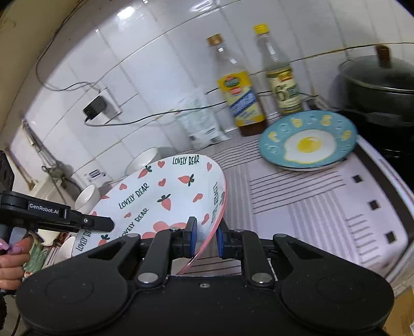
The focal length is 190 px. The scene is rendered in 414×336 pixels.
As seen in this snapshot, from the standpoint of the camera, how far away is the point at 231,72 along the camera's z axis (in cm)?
37.0

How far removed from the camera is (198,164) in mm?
216

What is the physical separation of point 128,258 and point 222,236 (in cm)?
5.2

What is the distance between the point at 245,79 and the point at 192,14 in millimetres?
217

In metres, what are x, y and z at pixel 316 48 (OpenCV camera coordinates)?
(0.293, -0.342, 0.351)

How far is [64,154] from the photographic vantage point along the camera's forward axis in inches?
24.05

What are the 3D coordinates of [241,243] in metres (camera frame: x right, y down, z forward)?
(0.018, 0.032, 0.091)

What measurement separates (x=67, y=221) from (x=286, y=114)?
0.460 meters

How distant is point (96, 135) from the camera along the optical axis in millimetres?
560

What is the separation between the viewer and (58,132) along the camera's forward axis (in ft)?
1.799

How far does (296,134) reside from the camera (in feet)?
1.206

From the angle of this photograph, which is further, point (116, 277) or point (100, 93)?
point (100, 93)

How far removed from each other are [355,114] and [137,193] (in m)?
0.467

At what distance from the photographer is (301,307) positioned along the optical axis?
4.0 cm

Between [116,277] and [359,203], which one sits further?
[359,203]

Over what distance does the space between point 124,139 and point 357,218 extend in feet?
2.033

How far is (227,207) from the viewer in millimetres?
321

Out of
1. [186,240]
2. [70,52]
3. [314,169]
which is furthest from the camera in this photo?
[70,52]

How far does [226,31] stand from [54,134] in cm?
67.9

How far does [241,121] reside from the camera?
43.9 centimetres

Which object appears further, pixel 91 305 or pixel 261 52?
pixel 261 52

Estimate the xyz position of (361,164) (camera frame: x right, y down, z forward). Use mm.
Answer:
(256, -24, 236)

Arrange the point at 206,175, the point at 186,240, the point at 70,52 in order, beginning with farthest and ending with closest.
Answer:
the point at 70,52 > the point at 206,175 > the point at 186,240
